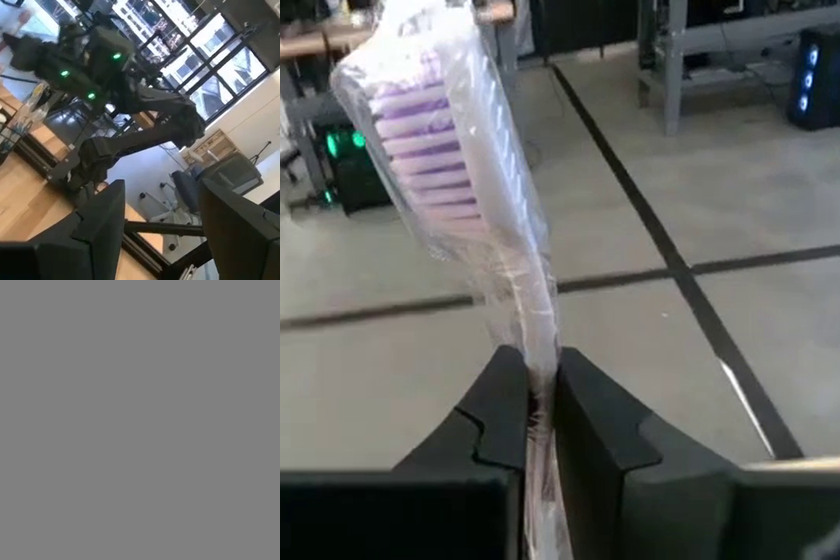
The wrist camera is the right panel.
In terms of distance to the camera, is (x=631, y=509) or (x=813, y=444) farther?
(x=813, y=444)

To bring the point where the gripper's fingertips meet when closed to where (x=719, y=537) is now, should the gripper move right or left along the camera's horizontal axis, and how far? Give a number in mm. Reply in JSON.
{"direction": "right", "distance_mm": 17}

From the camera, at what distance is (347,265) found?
2.158 meters

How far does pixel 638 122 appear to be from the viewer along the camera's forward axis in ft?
10.839

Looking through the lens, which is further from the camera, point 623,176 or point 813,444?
point 623,176

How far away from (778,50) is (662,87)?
0.778 metres

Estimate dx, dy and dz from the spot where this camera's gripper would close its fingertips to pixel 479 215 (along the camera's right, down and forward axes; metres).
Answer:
(-0.009, -0.030, -0.022)

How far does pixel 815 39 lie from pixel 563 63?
7.965 ft

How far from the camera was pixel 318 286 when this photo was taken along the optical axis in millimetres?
2033

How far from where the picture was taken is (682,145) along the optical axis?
294.9cm

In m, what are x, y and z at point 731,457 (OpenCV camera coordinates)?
(0.419, 0.441, 1.314)

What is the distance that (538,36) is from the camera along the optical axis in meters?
4.549

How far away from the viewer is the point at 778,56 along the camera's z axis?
3227mm

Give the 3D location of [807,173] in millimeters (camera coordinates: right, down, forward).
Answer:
(1154, -502, 2555)

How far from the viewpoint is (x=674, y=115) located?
3034 mm

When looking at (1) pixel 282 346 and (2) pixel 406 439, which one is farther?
(1) pixel 282 346

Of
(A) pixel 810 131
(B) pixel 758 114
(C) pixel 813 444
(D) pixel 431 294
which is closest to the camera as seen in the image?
(C) pixel 813 444

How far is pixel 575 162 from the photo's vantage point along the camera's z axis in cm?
286.6

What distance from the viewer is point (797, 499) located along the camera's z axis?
37 millimetres

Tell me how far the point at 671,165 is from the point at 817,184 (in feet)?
2.181

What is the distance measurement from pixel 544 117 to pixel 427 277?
74.80 inches

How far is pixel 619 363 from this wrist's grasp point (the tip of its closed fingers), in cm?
152.1

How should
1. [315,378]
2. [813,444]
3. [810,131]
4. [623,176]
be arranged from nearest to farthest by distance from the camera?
[813,444]
[315,378]
[623,176]
[810,131]

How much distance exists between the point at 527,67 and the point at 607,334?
3.700 m

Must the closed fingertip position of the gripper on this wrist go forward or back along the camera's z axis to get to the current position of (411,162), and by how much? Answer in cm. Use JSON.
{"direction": "back", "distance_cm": 2.3}

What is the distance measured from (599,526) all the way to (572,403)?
0.059 ft

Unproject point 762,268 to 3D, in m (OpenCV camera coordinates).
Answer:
(0.731, -0.042, 1.962)
